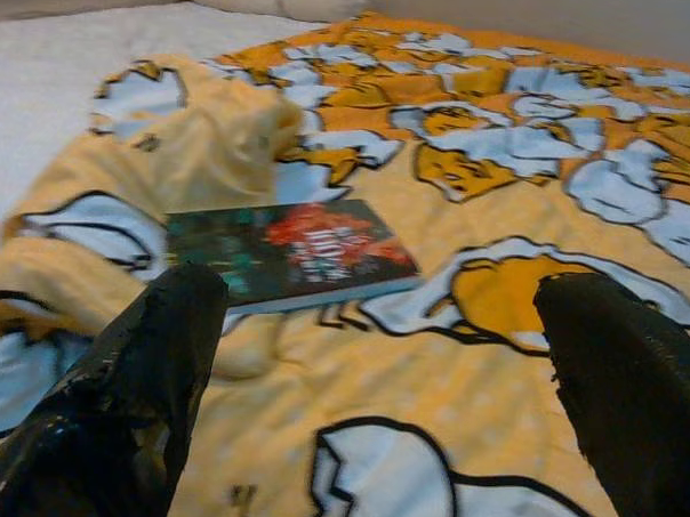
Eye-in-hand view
Q1. I need the actual distance from the book located at <294, 256> to the spot at pixel <314, 281>, not the on-screen one.
A1. around 3.7 cm

Q2. What's the distance to the book located at <294, 256> from the camera position?
A2. around 38.7 cm

Q3. How far does the spot at pixel <111, 146> sit from the spot at pixel <125, 346>?
A3. around 40.4 cm

Q4. Depth-wise, the spot at pixel <94, 288> or the spot at pixel <125, 346>: which comes first?
A4. the spot at pixel <125, 346>

Q5. The spot at pixel <166, 449> — depth?
A5. around 7.0 cm

Q6. What distance is the spot at pixel <239, 499> from the camera at?
A6. around 29.0 cm

Q7. the depth at the spot at pixel <647, 333>?
A7. around 7.2 cm

Q8. How far away does the spot at pixel <314, 281> sit from the point where this was shot?
A8. around 36.2 cm

